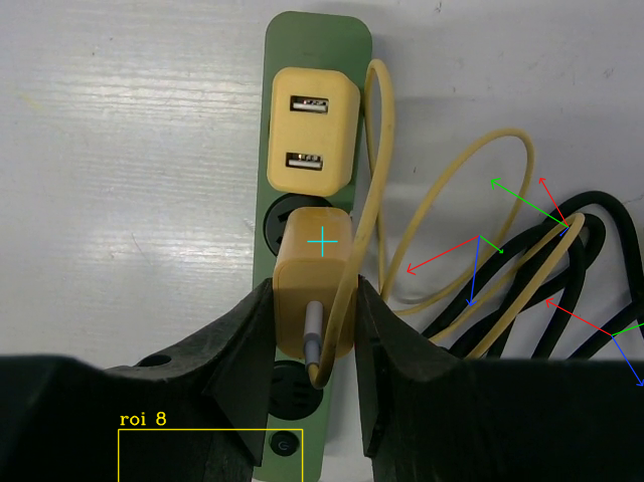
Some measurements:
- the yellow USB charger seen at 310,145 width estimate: 0.029 m
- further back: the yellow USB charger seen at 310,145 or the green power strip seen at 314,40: The green power strip
